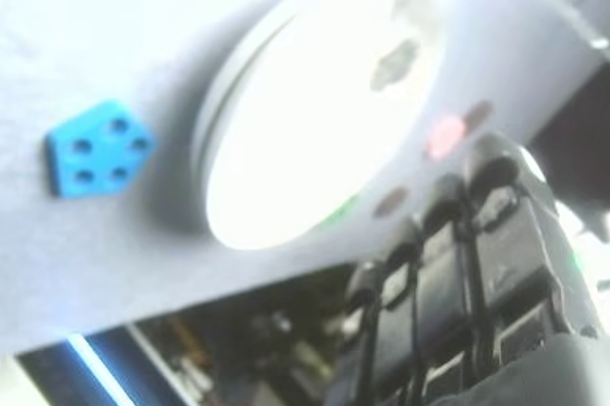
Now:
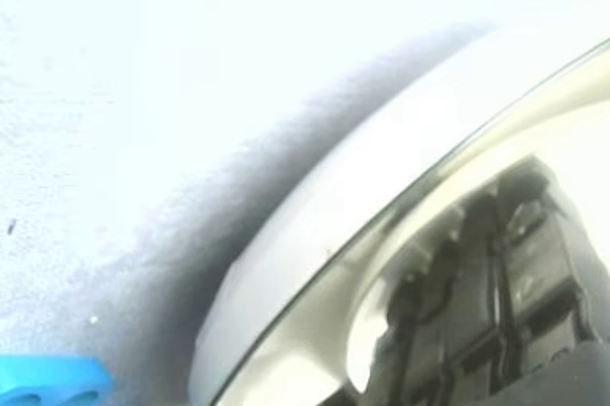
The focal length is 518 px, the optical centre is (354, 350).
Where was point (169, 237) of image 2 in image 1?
[190, 54]
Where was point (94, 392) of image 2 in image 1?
[146, 141]
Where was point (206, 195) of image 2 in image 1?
[207, 34]
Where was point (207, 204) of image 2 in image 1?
[207, 40]
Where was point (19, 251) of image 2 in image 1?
[142, 37]
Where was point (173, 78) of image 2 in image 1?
out of view
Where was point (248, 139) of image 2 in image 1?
[226, 9]
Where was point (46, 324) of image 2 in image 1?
[137, 85]
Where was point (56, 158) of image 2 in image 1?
out of view
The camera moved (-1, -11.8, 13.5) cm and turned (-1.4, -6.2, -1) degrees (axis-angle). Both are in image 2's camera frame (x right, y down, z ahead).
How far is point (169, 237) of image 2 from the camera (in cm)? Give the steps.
In image 1: (190, 54)
Lens distortion: small
With the camera's turn undone = (190, 54) rotated by (1.4, 6.2, 1) degrees = (253, 43)
Disparity in y = 43 - 237 = -194 px
Pixels from centre = 43 - 350 = -307 px
Depth = (focal length * move down - pixels from centre * move ahead) / disparity = (518 * (-11.8) - (-307) * 13.5) / (-194) = (-6112.4 - (-4144.5)) / (-194) = -1967.9 / (-194) = 10.1 cm
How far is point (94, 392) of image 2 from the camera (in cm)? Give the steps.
In image 1: (146, 141)
Lens distortion: small
With the camera's turn undone = (146, 141) rotated by (1.4, 6.2, 1) degrees = (211, 131)
Disparity in y = 131 - 392 = -261 px
Pixels from centre = 131 - 350 = -219 px
Depth = (focal length * move down - pixels from centre * move ahead) / disparity = (518 * (-11.8) - (-219) * 13.5) / (-261) = (-6112.4 - (-2956.5)) / (-261) = -3155.9 / (-261) = 12.1 cm
